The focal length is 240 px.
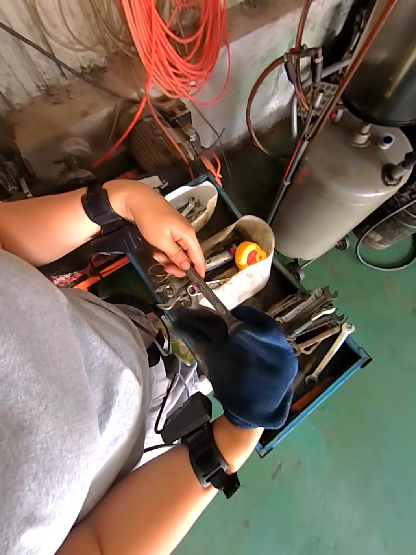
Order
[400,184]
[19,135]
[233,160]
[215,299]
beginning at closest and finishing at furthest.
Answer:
[215,299]
[400,184]
[19,135]
[233,160]

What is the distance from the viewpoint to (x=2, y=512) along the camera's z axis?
134 mm

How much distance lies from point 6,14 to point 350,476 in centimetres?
220.2

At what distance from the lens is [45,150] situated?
2.939 ft

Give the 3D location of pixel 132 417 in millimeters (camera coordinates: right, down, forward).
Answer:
(-94, 171, 294)

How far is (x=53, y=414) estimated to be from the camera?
0.18 metres

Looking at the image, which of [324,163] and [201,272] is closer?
[201,272]

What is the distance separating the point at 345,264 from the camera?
1.37m

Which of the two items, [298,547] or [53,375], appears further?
[298,547]

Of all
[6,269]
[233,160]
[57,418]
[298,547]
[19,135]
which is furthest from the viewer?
[233,160]

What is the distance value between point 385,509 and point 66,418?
1.63 metres

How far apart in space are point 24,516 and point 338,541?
1461 mm

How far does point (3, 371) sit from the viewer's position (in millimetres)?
166

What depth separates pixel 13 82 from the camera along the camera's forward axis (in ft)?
2.73

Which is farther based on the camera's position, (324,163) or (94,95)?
(94,95)

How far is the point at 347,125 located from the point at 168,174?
62.8 centimetres

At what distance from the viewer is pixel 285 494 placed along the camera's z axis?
47.53 inches

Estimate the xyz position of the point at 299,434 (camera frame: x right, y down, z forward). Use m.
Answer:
(0.500, 0.855, 1.308)

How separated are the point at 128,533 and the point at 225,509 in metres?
1.43

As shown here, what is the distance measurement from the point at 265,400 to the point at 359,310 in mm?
1239

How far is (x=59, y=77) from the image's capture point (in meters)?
0.91

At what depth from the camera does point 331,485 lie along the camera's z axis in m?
1.10

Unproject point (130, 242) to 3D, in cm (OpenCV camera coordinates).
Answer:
(-10.1, -4.7, 30.9)
